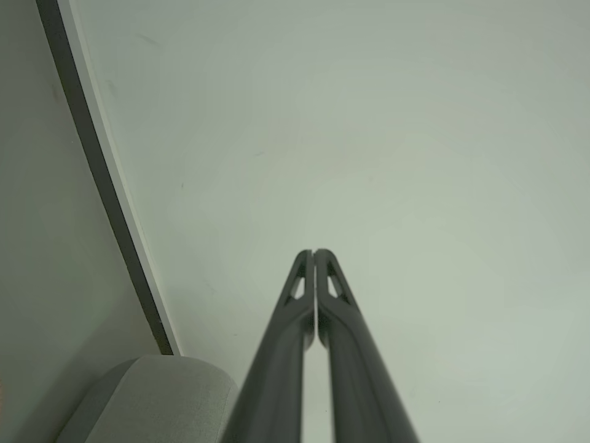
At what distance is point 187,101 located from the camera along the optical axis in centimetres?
59.4

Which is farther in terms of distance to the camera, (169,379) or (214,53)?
(169,379)

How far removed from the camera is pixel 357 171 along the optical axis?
63.6cm

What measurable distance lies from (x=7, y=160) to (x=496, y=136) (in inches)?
34.66

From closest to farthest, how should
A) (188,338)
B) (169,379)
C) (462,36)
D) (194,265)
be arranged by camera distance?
1. (462,36)
2. (169,379)
3. (194,265)
4. (188,338)

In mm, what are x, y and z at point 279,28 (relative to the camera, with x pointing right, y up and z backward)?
(-27, 334, -527)

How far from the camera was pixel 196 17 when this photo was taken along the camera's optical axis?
1.733 feet

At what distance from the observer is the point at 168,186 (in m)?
0.683

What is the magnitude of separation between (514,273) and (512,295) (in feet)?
0.255

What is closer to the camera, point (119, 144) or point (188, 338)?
point (119, 144)

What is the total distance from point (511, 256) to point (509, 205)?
148 millimetres

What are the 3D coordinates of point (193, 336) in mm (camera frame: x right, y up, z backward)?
(-310, -353, -911)

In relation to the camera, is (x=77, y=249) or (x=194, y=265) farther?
(x=194, y=265)

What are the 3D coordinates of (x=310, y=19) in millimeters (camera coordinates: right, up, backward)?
(27, 345, -517)

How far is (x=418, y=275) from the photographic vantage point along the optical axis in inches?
29.59

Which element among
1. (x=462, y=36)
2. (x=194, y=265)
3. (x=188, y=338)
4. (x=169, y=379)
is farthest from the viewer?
(x=188, y=338)

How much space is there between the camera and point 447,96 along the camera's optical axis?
21.81 inches

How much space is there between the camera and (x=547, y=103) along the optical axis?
0.539 meters

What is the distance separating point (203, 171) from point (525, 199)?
710 mm

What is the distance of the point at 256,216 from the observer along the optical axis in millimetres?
703

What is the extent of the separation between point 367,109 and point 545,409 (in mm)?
1274

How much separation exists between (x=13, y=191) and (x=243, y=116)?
1.357 ft

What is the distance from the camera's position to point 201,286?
0.815m
